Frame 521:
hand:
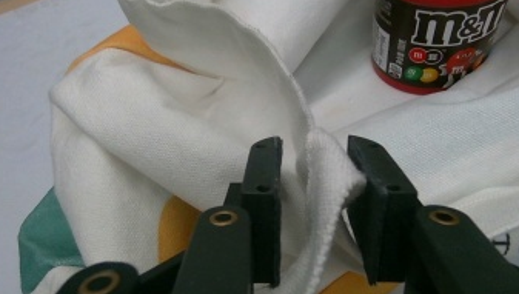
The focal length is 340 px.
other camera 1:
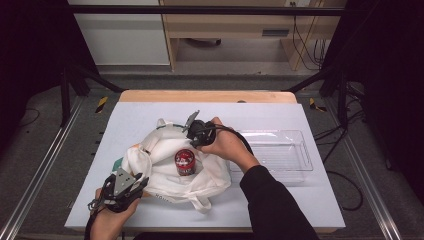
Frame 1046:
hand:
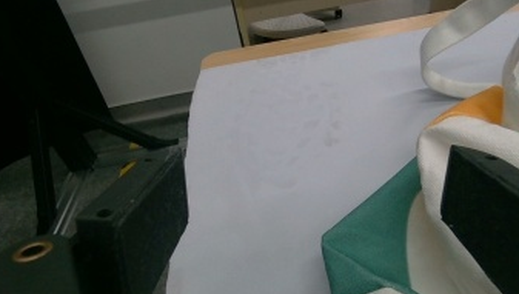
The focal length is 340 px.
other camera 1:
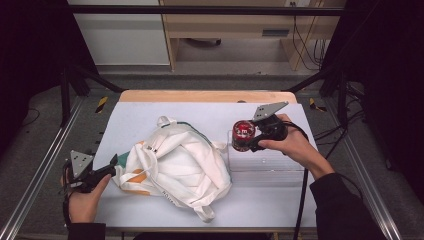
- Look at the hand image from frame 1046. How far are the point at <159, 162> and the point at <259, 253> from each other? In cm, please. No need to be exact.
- about 13 cm
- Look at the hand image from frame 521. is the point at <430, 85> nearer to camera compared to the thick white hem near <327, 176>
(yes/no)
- no
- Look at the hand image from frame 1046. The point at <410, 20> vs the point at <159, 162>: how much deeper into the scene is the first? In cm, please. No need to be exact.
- about 38 cm
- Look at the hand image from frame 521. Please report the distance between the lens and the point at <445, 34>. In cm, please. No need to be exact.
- about 15 cm
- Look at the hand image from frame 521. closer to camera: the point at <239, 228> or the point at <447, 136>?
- the point at <239, 228>
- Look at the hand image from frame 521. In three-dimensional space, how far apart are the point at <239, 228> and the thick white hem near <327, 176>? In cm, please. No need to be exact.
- about 3 cm
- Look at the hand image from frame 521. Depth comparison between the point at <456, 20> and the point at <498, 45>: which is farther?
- the point at <498, 45>
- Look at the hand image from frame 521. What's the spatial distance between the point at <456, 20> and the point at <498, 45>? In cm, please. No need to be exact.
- about 7 cm
